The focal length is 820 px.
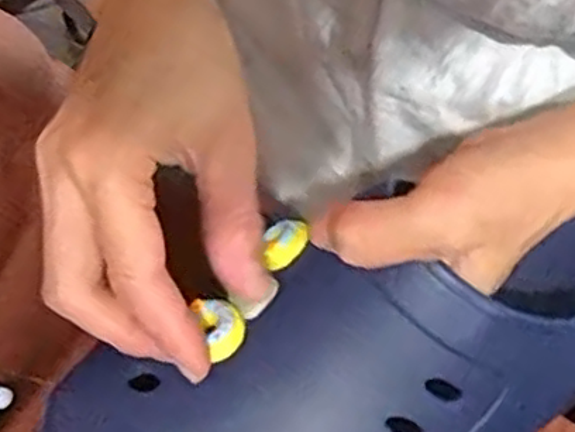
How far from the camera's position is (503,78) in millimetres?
398

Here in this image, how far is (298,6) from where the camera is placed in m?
0.452

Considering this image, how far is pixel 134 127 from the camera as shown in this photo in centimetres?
26.2

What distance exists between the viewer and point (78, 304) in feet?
0.895

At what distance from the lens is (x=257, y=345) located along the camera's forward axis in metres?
0.297

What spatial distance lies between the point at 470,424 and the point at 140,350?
116 mm

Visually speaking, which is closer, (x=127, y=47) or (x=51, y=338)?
(x=127, y=47)

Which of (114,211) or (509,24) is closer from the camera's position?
(114,211)

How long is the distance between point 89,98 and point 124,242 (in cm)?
5.0

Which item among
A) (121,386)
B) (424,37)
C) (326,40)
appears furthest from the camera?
(326,40)

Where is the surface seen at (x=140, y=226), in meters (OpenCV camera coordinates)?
(-0.047, 0.003, 0.264)

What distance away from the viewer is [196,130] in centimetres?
27.4

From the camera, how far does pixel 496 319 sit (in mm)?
286

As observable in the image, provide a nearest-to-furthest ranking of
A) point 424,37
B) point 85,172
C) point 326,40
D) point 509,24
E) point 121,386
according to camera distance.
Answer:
1. point 85,172
2. point 121,386
3. point 509,24
4. point 424,37
5. point 326,40

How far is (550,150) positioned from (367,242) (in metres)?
0.073

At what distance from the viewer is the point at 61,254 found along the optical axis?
0.886 feet

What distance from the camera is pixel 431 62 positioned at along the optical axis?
1.341 feet

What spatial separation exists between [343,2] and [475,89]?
0.086 meters

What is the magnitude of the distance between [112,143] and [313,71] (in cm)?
23.5

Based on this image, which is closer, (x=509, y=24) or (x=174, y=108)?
(x=174, y=108)

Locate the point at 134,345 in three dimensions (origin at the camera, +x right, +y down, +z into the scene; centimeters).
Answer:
(-5.2, 4.4, 28.2)

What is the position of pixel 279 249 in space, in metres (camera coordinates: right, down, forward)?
(-0.003, 0.012, 0.306)

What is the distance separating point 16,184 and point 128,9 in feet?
0.491
